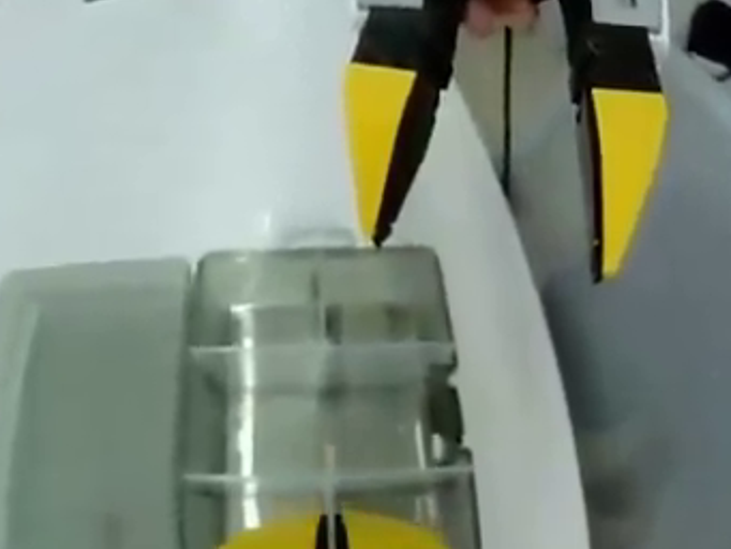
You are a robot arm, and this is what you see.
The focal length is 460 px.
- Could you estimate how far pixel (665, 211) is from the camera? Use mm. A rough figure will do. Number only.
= 239
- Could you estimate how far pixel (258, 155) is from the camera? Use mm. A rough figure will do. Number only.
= 314
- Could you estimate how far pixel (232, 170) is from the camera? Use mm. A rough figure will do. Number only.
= 303
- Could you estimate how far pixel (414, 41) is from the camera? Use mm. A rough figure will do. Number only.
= 115
